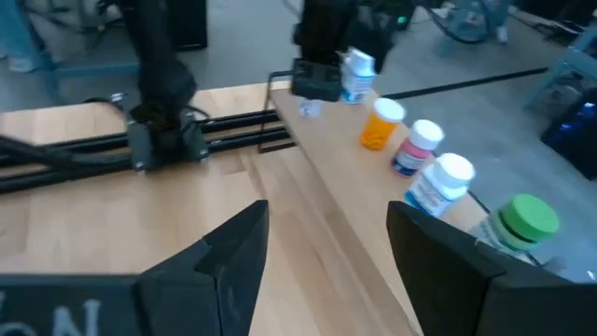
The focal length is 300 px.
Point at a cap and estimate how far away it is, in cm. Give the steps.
Position in the image: (390, 112)
Edges: (374, 105), (405, 115)
Size in the image = sqrt((405 - 374)^2 + (115 - 105)^2) = 33 px
Real size: about 4.4 cm
Depth = focal length * real size / size in the image = 300 * 4.4 / 33 = 40.0 cm
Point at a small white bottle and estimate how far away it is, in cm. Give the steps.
Position in the image: (440, 186)
Edges: (425, 169), (456, 200)
Size in the image = sqrt((456 - 425)^2 + (200 - 169)^2) = 44 px
Real size: about 4.8 cm
Depth = focal length * real size / size in the image = 300 * 4.8 / 44 = 32.7 cm
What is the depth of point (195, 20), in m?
2.054
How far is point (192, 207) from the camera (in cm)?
49.7
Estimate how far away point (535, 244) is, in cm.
29.4
